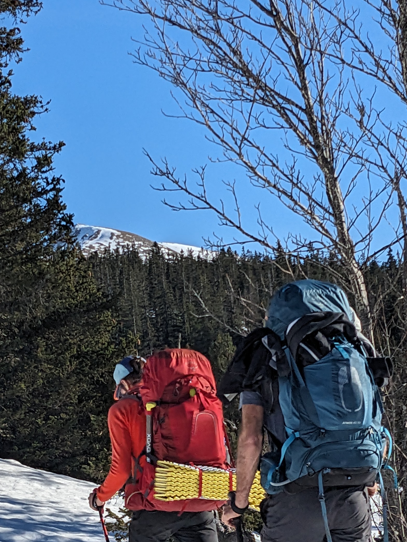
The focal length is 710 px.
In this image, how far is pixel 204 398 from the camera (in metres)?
4.04

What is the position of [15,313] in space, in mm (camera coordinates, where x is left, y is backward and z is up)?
(5035, -18702, -1139)

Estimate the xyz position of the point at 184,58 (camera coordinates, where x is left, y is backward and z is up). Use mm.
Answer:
(189, -6659, 1897)

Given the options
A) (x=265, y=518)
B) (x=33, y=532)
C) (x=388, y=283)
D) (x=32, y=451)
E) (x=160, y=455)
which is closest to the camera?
(x=265, y=518)

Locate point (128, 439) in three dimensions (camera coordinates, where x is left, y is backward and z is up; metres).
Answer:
(0.44, -4.04, -0.98)

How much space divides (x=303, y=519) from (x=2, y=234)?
1704 centimetres

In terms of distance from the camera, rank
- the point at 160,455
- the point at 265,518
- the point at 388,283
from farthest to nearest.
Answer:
the point at 388,283 → the point at 160,455 → the point at 265,518

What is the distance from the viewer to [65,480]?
46.0 ft

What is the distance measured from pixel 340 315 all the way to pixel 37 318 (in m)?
16.8

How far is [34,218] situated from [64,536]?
10700 mm

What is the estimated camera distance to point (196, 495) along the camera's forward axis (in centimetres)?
382

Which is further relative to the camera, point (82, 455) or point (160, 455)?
point (82, 455)

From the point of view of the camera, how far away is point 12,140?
1883cm

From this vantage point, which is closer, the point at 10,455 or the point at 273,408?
the point at 273,408

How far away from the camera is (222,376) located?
3121 millimetres

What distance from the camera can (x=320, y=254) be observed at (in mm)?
6414

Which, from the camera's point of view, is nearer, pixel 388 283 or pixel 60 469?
pixel 388 283

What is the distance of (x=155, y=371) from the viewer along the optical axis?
13.2 feet

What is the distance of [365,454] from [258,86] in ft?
14.2

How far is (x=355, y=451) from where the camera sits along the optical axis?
288cm

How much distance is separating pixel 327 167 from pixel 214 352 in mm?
48371

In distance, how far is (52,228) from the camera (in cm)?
1916

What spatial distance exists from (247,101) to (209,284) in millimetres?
71013
